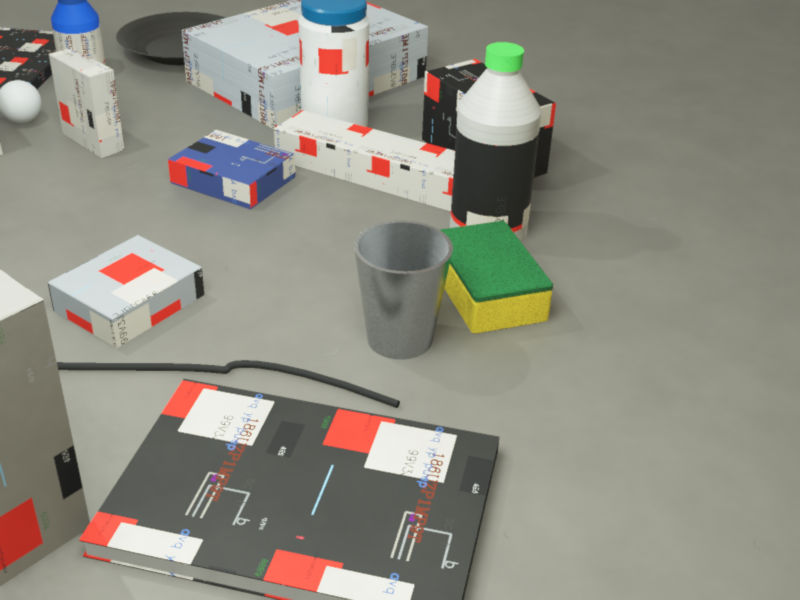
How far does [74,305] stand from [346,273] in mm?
218

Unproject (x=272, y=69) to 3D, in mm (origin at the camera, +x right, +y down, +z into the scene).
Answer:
(-130, -235, 1043)

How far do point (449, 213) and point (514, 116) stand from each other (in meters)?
0.142

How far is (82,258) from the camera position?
859mm

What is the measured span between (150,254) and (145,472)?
0.760ft

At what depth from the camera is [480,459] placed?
2.157 ft

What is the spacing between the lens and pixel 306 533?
1.976ft

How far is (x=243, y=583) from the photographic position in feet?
1.910

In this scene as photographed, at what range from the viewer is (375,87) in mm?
1141

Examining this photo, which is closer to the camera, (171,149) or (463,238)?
(463,238)

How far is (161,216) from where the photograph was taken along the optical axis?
918 millimetres

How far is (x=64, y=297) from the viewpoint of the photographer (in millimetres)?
775

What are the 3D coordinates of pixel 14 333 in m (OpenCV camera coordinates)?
(-0.194, 0.017, 0.517)

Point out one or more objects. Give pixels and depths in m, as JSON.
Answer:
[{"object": "box", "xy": [269, 60], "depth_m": 1.062}, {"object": "sponge", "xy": [495, 278], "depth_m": 0.789}]

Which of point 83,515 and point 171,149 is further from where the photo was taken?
point 171,149

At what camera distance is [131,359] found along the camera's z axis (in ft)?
2.468

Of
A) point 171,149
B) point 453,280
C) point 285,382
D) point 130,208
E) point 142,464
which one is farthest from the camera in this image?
point 171,149

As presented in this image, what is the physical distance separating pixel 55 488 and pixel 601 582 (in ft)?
1.048
